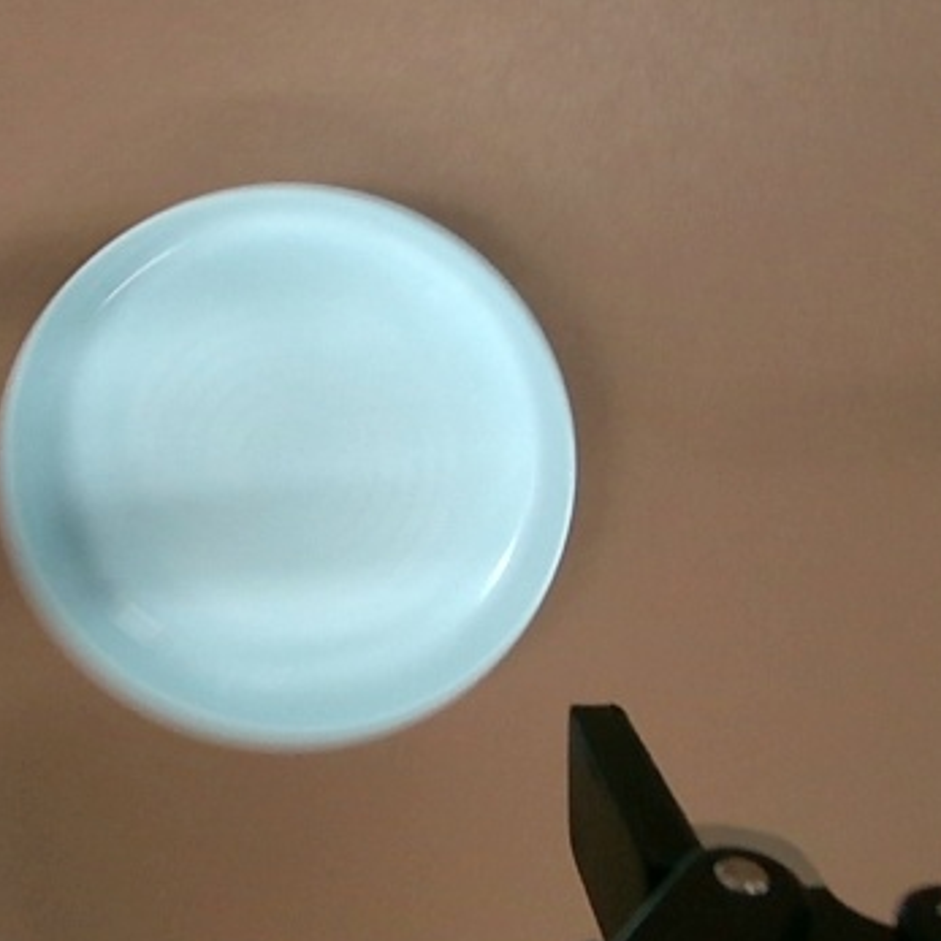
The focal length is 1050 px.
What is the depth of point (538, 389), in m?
0.336
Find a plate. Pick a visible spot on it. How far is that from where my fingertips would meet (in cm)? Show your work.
Where the fingertips would meet: pixel (263, 728), depth ≈ 16.4 cm
Plate: pixel (286, 429), depth ≈ 34.9 cm
Forward = object depth - fingertip depth = 34.9 - 16.4 = 18.5 cm
Right of the fingertips ≈ -0.5 cm
Down from the fingertips ≈ -3.2 cm
Straight-line distance = sqrt(forward^2 + right^2 + down^2) = sqrt(18.5^2 + (-0.5)^2 + (-3.2)^2) = 18.8 cm
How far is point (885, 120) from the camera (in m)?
0.323
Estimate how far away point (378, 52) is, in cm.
32.6
